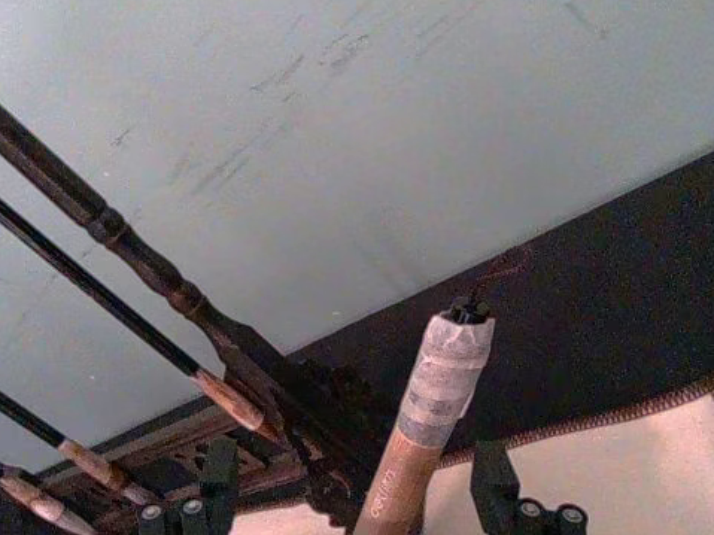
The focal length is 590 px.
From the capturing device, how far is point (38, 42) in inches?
14.30

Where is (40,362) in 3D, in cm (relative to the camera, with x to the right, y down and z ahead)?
(-33.5, 10.1, 60.4)

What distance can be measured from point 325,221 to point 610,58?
203 millimetres

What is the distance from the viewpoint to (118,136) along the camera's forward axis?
0.40 m

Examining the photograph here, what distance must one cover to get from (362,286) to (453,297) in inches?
3.05

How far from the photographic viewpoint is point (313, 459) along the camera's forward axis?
10.20 inches

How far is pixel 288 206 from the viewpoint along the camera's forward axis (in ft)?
1.37

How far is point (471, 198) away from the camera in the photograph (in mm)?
390

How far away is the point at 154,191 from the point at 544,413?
0.31 metres

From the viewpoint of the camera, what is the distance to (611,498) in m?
0.24

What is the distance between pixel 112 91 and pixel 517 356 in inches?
11.95

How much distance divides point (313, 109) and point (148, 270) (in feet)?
0.60

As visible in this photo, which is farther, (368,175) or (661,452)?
(368,175)

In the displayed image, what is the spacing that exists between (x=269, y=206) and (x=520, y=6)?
0.678 ft

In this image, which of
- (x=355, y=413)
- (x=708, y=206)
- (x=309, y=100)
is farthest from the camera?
(x=309, y=100)

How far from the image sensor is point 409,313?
435 mm

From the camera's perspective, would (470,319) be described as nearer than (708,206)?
Yes

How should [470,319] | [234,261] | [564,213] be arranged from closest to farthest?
[470,319], [564,213], [234,261]

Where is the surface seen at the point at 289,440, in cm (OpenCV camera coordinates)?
(-2.9, 7.4, 25.0)

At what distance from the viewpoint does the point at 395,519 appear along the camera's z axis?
16.2 cm

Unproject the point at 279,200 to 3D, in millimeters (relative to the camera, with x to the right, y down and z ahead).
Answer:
(-55, -47, 414)

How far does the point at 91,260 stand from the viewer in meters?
0.49

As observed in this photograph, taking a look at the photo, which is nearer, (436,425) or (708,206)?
(436,425)
